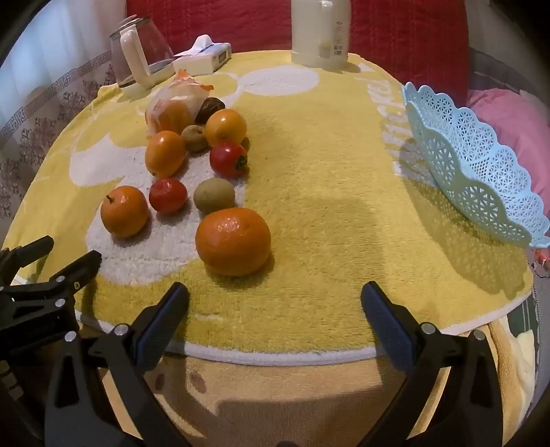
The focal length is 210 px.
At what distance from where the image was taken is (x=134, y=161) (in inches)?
7.47

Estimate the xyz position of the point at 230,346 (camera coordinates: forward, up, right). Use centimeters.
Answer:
(9.2, -6.1, -2.1)

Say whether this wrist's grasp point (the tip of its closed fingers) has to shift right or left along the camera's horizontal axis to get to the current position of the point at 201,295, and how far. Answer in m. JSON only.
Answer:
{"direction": "left", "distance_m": 0.041}

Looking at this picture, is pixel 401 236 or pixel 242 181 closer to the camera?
pixel 401 236

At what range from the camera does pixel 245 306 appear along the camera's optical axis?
0.344ft

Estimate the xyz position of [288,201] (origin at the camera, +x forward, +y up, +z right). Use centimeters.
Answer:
(14.6, 1.7, 1.1)

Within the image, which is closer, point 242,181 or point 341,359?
point 341,359

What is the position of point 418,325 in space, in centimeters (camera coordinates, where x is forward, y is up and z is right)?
(6.3, -4.0, 5.9)

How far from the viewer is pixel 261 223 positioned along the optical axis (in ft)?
0.348

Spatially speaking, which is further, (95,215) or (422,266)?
(95,215)

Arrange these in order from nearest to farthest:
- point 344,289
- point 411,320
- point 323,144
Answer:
point 411,320, point 344,289, point 323,144

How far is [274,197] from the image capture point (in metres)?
0.148

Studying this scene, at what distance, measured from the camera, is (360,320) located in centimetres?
9.7

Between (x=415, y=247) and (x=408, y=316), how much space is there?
0.067 metres

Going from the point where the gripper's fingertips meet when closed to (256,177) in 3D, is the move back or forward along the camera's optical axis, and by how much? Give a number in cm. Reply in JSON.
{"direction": "forward", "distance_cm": 3.2}

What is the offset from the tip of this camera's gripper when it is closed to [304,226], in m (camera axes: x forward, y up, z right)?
(0.004, 0.036, 0.019)

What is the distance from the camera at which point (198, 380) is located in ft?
0.268

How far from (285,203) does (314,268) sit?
0.051 meters

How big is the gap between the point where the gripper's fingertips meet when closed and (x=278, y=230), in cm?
3.3

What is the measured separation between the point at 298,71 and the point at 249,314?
1.247 feet

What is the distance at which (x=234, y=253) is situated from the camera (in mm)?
97

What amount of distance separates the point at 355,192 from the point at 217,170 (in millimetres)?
105

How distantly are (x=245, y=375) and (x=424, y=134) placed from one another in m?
0.183

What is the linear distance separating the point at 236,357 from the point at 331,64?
469mm

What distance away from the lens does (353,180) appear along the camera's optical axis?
15.5 centimetres

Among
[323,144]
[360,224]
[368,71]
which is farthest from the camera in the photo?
[368,71]

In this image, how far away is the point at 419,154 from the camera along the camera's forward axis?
0.576 ft
